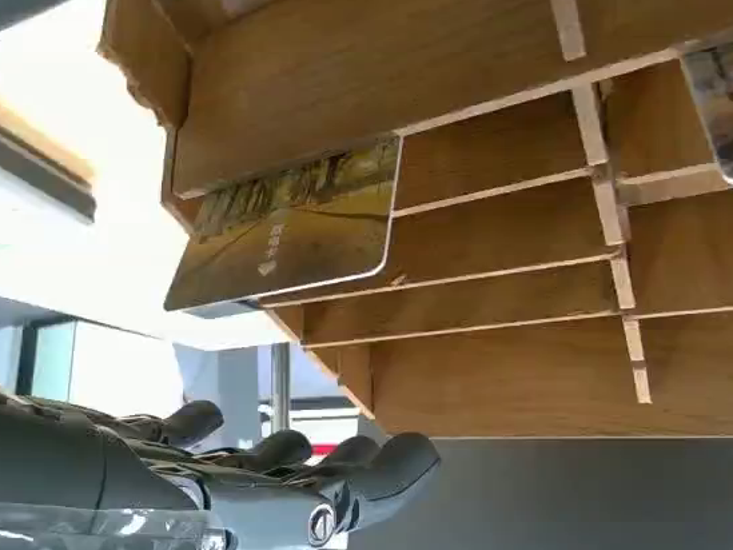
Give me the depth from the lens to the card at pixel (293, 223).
The depth is 4.9 in.
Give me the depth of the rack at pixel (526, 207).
The depth is 6.3 in.
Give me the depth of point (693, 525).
The depth is 10.3 in.
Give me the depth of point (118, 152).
The depth is 10.9 in.
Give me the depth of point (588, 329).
The depth is 8.5 in.
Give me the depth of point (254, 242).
The depth is 5.0 in.
